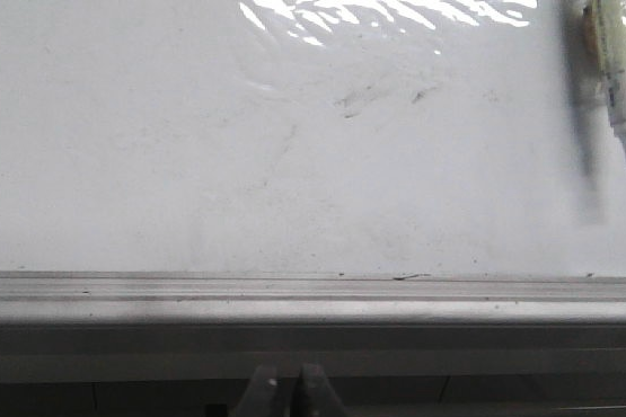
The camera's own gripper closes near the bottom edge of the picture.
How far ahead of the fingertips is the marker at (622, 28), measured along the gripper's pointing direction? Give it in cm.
16
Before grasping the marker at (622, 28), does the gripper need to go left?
no
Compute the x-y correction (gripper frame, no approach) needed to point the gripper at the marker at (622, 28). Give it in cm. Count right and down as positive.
[14, -8]
